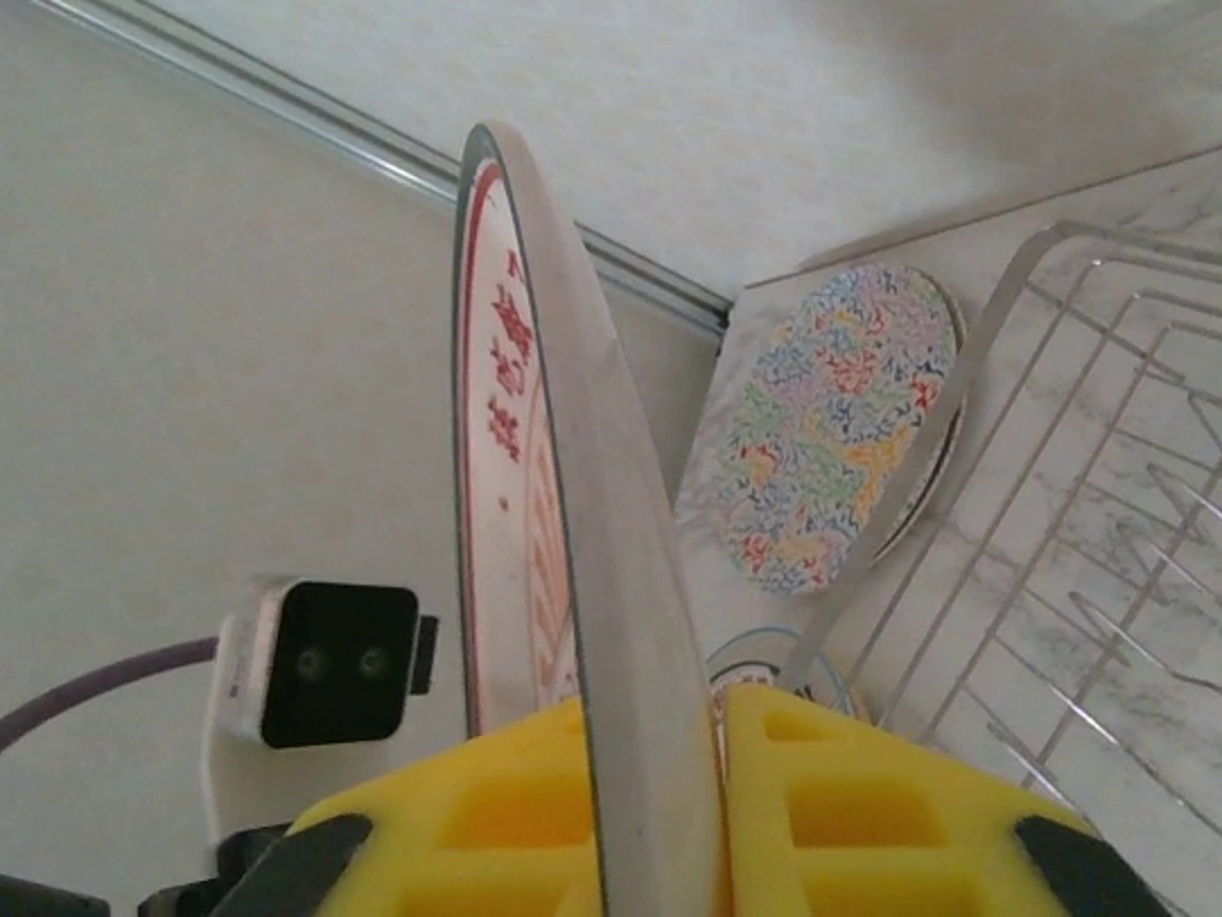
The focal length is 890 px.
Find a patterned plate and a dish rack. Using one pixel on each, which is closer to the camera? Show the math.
Patterned plate: at (839, 396), depth ≈ 65.6 cm
Dish rack: at (1146, 613), depth ≈ 41.0 cm
Compare the depths: 41.0 < 65.6
Answer: dish rack
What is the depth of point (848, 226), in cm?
68.7
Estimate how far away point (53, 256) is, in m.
0.662
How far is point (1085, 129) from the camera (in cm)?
48.9
